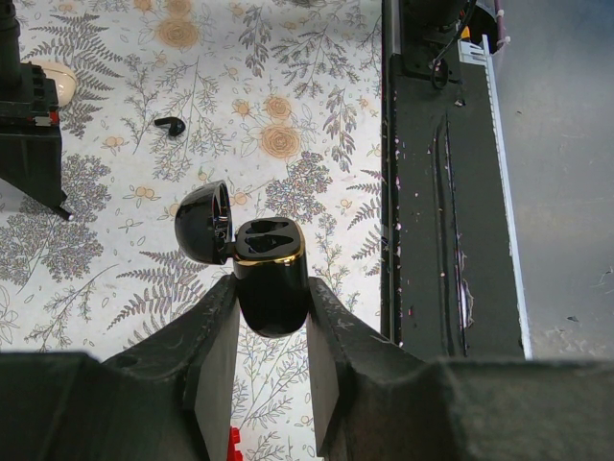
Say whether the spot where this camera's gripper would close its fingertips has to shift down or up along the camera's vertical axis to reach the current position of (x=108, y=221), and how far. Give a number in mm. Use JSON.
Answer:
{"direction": "up", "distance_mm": 28}

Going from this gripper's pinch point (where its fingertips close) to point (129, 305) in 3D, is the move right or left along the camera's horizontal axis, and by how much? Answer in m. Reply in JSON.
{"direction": "left", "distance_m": 0.134}

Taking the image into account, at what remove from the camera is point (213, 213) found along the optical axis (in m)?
0.120

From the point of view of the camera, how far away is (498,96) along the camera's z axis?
1.663ft

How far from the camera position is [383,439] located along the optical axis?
0.182 ft

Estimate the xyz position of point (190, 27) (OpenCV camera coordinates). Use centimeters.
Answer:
(-13.0, -22.6, 45.2)

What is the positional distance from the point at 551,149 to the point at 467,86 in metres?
0.119

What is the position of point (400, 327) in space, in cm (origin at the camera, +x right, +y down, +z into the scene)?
(8.3, 8.8, 37.6)

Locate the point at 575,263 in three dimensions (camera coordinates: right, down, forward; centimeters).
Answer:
(27.5, 3.4, 44.1)

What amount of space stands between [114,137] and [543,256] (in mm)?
443

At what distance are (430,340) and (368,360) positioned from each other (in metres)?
0.325

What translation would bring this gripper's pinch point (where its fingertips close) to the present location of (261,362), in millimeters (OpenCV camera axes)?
(-25, 89, 190)

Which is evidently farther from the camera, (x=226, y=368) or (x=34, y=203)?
(x=34, y=203)

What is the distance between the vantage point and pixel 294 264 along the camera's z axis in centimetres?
12.0

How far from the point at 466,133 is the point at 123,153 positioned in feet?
1.201

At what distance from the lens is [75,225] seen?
1.132ft

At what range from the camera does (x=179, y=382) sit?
6.0 centimetres

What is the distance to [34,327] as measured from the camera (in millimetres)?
309

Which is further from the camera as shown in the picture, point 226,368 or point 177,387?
point 226,368

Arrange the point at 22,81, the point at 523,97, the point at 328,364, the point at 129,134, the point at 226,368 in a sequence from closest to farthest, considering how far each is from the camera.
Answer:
1. the point at 328,364
2. the point at 226,368
3. the point at 22,81
4. the point at 129,134
5. the point at 523,97

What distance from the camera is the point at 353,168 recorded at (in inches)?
16.86

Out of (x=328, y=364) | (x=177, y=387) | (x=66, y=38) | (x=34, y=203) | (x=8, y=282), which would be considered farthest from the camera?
(x=66, y=38)

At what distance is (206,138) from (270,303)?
0.317 meters

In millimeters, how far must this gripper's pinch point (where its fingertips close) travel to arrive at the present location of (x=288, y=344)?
214

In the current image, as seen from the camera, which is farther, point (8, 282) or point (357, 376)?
point (8, 282)

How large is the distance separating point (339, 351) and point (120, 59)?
441 mm

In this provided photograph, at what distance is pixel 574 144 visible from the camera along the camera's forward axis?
0.503 metres
